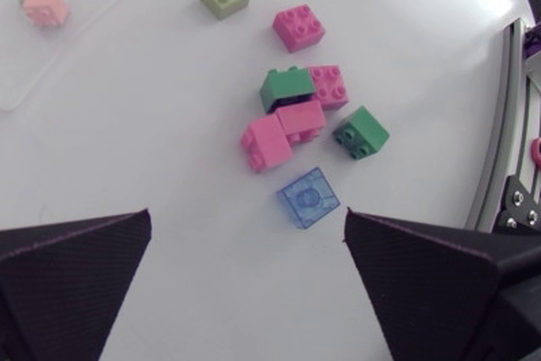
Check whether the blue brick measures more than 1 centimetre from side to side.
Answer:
yes
